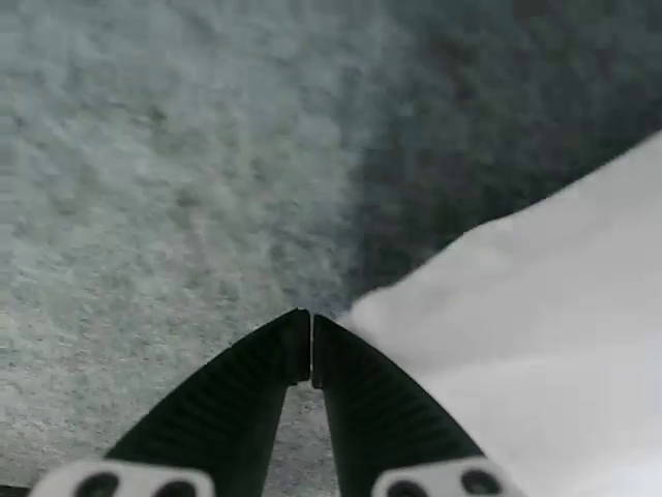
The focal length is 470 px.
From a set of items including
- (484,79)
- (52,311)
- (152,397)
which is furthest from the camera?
(152,397)

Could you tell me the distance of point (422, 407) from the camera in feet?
0.312

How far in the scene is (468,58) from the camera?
0.095 metres

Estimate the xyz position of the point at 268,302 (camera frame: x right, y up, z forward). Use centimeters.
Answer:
(-2.4, -1.8, 15.1)

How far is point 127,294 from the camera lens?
0.159 meters

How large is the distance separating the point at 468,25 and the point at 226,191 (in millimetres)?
71

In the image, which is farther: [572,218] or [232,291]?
[232,291]

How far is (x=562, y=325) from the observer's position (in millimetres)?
137

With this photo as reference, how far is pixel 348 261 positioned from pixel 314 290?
0.055ft

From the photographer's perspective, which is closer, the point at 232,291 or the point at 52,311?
the point at 232,291

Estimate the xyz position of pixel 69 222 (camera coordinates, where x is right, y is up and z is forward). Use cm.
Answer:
(-8.2, 0.8, 14.1)

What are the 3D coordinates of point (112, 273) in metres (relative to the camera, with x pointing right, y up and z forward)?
(-0.075, -0.008, 0.153)

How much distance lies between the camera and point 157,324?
16.7cm

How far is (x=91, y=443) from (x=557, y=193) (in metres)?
0.246

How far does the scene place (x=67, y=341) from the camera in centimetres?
18.2

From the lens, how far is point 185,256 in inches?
5.63

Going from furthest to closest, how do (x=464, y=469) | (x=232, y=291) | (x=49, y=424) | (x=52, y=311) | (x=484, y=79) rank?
(x=49, y=424) > (x=52, y=311) > (x=232, y=291) > (x=484, y=79) > (x=464, y=469)

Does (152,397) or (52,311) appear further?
(152,397)

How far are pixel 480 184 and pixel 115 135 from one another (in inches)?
3.63

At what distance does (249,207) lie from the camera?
0.128m

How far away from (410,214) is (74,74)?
0.287 feet

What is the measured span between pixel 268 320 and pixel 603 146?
4.28 inches

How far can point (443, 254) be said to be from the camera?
4.98 inches
